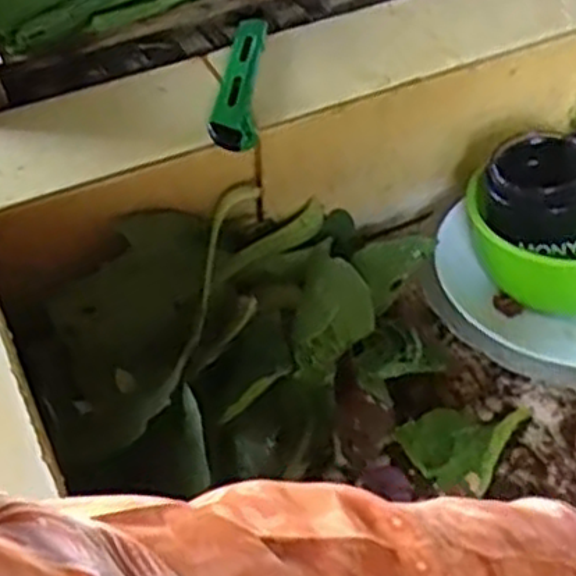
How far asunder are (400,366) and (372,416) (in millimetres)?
38

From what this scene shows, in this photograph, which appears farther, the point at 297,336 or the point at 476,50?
the point at 476,50

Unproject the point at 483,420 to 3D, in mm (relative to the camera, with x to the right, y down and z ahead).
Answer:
(130, 88, 615)

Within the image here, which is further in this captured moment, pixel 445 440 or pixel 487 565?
pixel 445 440

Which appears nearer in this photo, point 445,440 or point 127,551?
point 127,551

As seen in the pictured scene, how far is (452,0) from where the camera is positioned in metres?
0.710

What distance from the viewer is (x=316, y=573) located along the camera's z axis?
0.279m

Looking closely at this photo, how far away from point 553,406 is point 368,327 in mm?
133

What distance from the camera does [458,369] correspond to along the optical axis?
642mm

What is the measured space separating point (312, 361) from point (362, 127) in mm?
180

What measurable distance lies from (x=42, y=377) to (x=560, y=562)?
35.5cm

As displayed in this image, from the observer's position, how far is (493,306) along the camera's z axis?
66.0 centimetres

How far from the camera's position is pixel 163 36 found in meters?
0.663

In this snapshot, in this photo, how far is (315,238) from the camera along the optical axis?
26.70 inches

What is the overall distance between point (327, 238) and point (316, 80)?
0.121 meters

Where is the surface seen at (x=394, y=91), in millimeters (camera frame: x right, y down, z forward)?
(77, -142, 644)

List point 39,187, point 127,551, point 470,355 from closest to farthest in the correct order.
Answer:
1. point 127,551
2. point 39,187
3. point 470,355

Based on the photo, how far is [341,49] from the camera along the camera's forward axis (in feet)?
2.200

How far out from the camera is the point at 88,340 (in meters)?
0.591

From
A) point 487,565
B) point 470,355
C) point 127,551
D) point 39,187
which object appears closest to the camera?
point 127,551

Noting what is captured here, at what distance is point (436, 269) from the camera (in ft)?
2.141

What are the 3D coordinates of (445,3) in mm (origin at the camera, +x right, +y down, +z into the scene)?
(126, -227, 707)

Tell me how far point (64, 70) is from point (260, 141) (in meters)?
0.154
